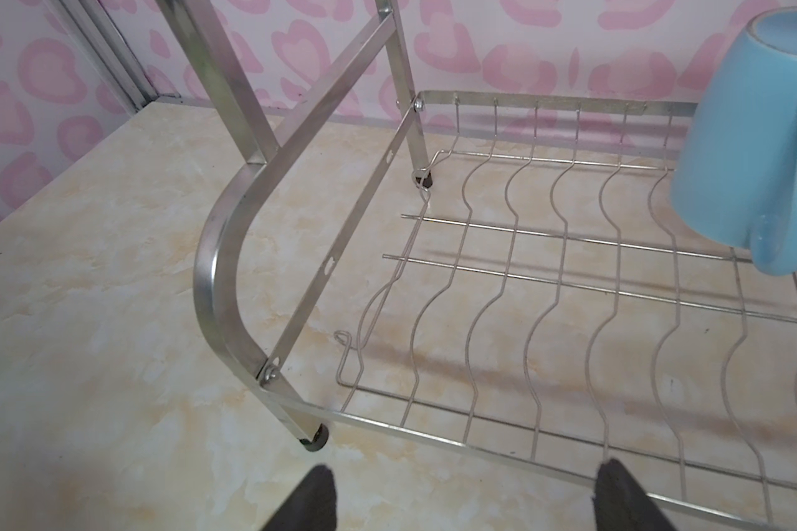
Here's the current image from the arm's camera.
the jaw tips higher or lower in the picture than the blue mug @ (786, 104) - lower
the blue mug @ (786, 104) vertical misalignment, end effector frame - 55 mm up
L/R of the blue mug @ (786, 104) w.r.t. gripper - right
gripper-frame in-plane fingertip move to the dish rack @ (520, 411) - 40 mm right, 116 mm down
